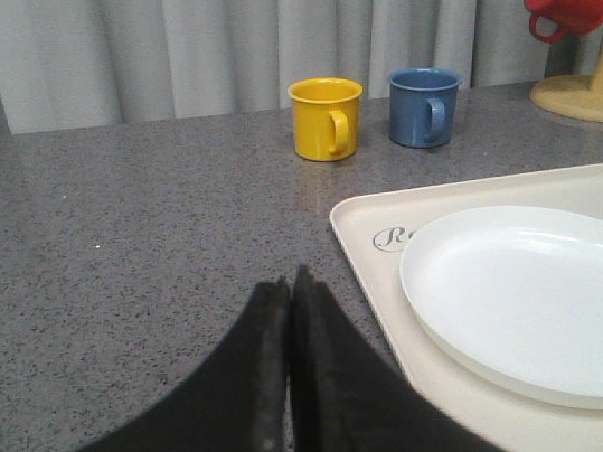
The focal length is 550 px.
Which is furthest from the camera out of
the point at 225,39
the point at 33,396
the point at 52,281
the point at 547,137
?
the point at 225,39

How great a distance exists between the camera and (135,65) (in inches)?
26.76

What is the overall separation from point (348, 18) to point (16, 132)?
0.445 metres

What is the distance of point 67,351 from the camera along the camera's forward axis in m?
0.347

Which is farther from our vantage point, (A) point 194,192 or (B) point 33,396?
(A) point 194,192

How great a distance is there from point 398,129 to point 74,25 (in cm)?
39.1

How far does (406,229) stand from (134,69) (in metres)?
0.425

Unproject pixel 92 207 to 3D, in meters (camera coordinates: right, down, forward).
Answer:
(-0.193, -0.017, 0.506)

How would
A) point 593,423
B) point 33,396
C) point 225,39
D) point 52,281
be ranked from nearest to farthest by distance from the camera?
point 593,423, point 33,396, point 52,281, point 225,39

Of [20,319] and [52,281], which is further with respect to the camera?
[52,281]

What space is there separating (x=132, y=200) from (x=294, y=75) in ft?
1.001

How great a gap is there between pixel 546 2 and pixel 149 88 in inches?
18.94

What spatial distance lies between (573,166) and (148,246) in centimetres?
41.4

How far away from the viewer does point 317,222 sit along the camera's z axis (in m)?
0.471

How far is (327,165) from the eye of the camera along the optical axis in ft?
1.876

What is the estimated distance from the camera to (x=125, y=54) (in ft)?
2.203

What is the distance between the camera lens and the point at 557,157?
0.568m

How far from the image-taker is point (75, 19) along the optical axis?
2.040ft

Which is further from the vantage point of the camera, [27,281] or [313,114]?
[313,114]

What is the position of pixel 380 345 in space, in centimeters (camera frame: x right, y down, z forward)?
(4.9, 7.3, 34.3)

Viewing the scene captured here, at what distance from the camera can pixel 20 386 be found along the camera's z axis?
32.4 cm

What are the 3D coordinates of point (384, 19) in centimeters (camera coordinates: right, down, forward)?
(10.7, -26.7, 70.0)

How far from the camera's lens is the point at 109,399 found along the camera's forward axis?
314 mm
